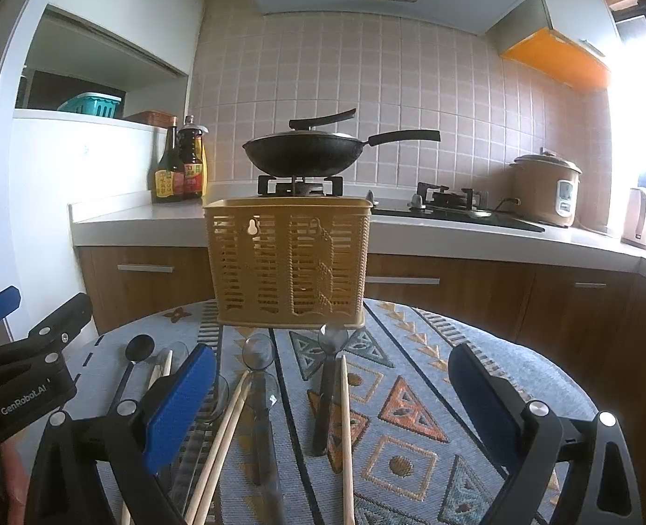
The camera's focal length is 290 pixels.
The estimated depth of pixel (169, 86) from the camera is 864 millimetres.
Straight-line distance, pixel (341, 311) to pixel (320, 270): 57 millimetres.
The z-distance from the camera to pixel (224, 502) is 125 millimetres.
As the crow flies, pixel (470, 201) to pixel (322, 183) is 381 millimetres.
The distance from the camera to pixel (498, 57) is 791 millimetres.
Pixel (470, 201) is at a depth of 631 millimetres.
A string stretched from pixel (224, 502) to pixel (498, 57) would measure 1437 millimetres.
